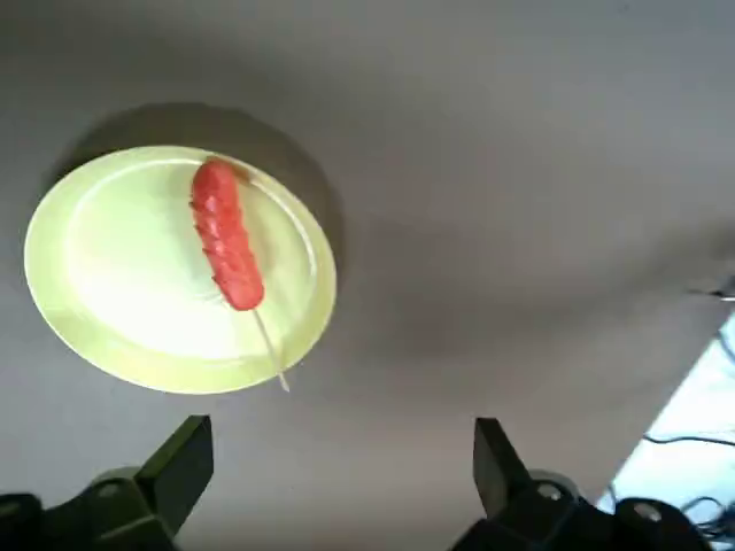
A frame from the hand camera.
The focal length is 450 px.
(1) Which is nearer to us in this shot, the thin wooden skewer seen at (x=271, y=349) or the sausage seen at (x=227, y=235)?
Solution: sausage
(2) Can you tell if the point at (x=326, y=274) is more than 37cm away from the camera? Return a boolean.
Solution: False
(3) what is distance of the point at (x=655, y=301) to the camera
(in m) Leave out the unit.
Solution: 0.378
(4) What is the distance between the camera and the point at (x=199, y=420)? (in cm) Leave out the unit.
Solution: 13.4
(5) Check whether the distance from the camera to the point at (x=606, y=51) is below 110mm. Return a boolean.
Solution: False
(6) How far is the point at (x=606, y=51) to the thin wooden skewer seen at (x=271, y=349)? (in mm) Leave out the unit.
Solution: 292
